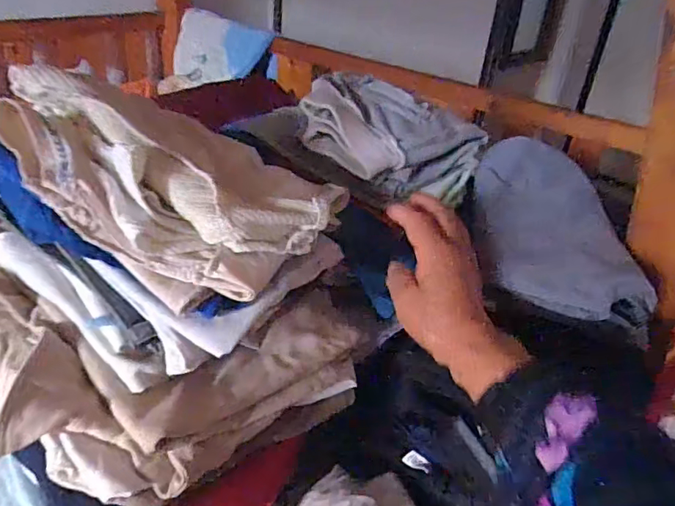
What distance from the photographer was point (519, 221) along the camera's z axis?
517mm

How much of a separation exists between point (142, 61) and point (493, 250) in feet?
4.791

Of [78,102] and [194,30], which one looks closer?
[78,102]

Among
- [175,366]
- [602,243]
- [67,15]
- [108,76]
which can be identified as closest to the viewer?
[175,366]

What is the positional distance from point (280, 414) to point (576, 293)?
276 mm

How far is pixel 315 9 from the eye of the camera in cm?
198.8

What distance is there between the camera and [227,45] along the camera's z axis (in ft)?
4.962

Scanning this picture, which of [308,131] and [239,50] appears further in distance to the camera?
[239,50]

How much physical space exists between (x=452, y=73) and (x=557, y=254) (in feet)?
5.102

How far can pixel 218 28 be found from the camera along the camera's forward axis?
5.055ft

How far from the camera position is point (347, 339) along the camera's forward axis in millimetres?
451

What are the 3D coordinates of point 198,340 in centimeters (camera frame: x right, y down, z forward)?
(-8.8, 5.5, 33.5)

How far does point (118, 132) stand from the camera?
0.372 m

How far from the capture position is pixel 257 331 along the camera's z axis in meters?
0.437

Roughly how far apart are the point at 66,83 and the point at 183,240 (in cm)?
14.9

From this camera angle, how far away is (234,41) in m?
1.496

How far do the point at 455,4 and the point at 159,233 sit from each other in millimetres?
1797

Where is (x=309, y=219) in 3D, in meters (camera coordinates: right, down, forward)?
(-0.019, -0.023, 0.369)

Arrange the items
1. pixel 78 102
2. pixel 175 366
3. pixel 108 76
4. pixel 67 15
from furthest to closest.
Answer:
1. pixel 108 76
2. pixel 67 15
3. pixel 78 102
4. pixel 175 366

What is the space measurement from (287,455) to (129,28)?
150.8cm

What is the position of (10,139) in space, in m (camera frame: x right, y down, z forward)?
(-0.207, -0.072, 0.336)

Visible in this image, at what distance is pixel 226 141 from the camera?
1.488ft

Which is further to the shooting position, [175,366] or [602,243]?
[602,243]
